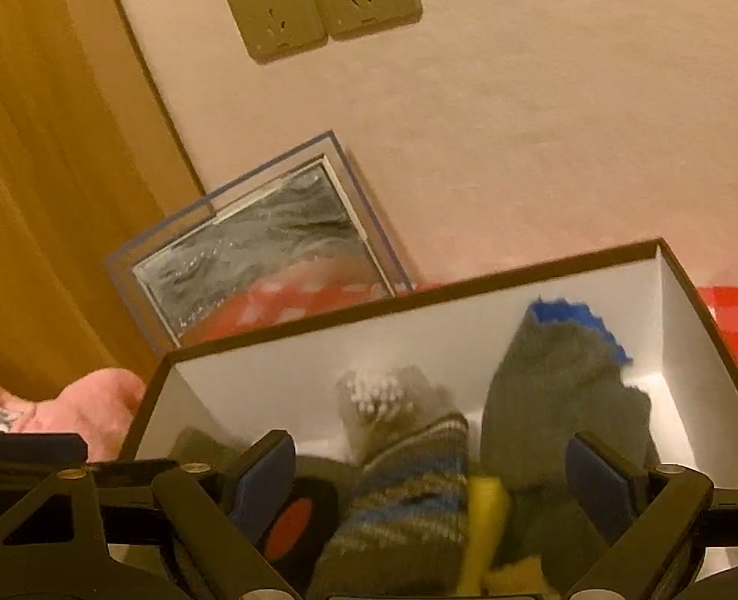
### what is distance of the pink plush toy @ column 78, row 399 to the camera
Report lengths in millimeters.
It's about 384 millimeters away.

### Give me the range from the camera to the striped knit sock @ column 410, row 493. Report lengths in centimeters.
Looks like 30 centimeters.

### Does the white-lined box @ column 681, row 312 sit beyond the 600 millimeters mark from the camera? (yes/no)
No

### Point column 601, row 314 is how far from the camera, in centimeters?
33 centimeters, roughly.

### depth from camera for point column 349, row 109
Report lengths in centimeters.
47 centimeters from the camera.

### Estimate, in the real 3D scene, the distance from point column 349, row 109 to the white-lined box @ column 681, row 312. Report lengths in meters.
Just about 0.32 meters.

